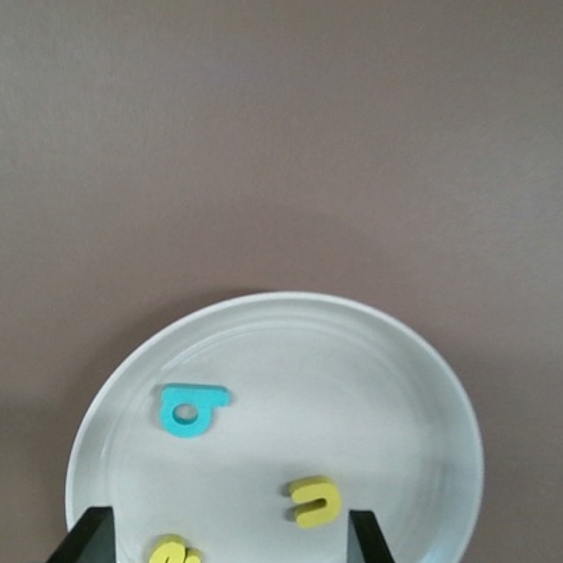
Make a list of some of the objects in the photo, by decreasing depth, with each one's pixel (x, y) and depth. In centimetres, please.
1. yellow foam letter: [318, 499]; 28.0 cm
2. blue foam letter: [201, 400]; 25.5 cm

